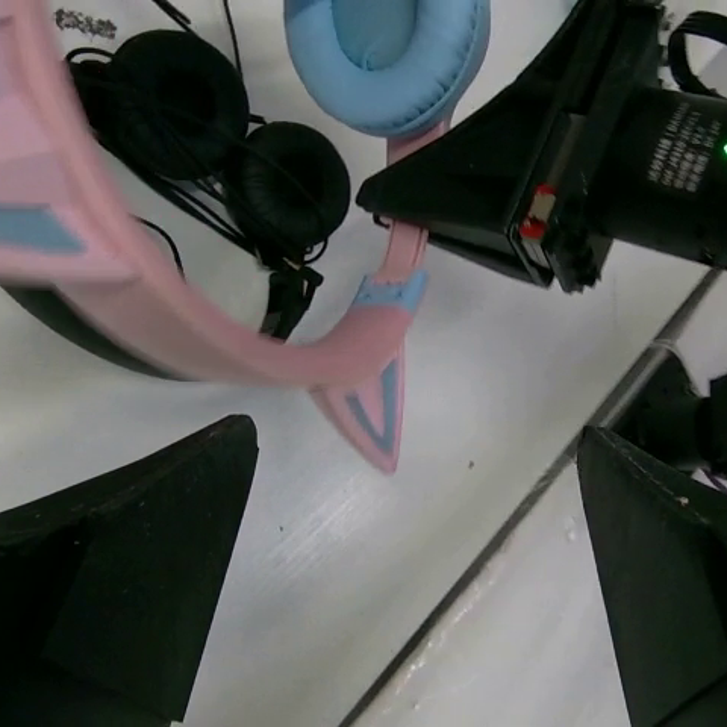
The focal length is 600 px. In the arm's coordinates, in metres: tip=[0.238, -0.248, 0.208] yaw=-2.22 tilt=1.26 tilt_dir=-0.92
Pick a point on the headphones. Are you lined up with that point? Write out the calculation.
Headphones: at (41, 220)
Going straight down, the gripper lands at: (176, 483)
Error right in the picture ≈ -0.084 m
Error up in the picture ≈ 0.033 m
Picture right, in the arm's axes = (cos(yaw), sin(yaw)) = (cos(-2.22), sin(-2.22)) = (-0.605, -0.797)
Picture up, in the arm's axes = (-sin(yaw), cos(yaw)) = (0.797, -0.605)
Move = error right * picture right + error up * picture up = -0.084 * (-0.605, -0.797) + 0.033 * (0.797, -0.605) = (0.077, 0.047) m
New position = tip + move = (0.238, -0.248) + (0.077, 0.047) = (0.315, -0.201) m
Distance to move = sqrt(0.077^2 + 0.047^2) = 0.090 m
Lined up (within 0.02 m)? 0.090 >= 0.02, so no
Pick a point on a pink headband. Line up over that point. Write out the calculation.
Pink headband: at (24, 152)
Going straight down, the gripper lands at: (176, 483)
Error right in the picture ≈ -0.089 m
Error up in the picture ≈ 0.043 m
Picture right, in the arm's axes = (cos(yaw), sin(yaw)) = (cos(-2.22), sin(-2.22)) = (-0.605, -0.797)
Picture up, in the arm's axes = (-sin(yaw), cos(yaw)) = (0.797, -0.605)
Move = error right * picture right + error up * picture up = -0.089 * (-0.605, -0.797) + 0.043 * (0.797, -0.605) = (0.088, 0.045) m
New position = tip + move = (0.238, -0.248) + (0.088, 0.045) = (0.326, -0.203) m
Distance to move = sqrt(0.088^2 + 0.045^2) = 0.099 m
Lined up before moving (within 0.02 m)? 0.099 >= 0.02, so no
